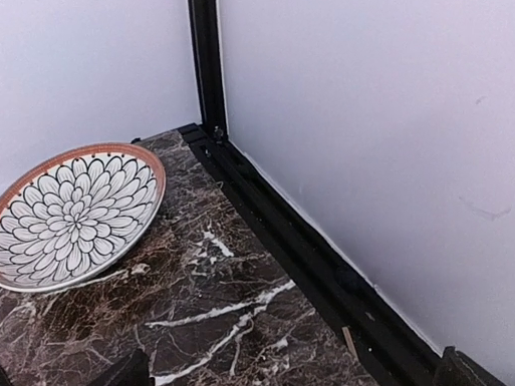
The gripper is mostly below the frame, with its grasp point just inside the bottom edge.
Operator: How much more must the gripper move forward for its fingers to be level with the patterned plate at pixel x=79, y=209?
(a) 88.2 centimetres (b) 43.1 centimetres (c) 180.4 centimetres (d) 21.1 centimetres
Robot: d
Operator: Please say whether the patterned plate lies to the right of the robot's hand.
(a) Yes (b) No
Robot: b
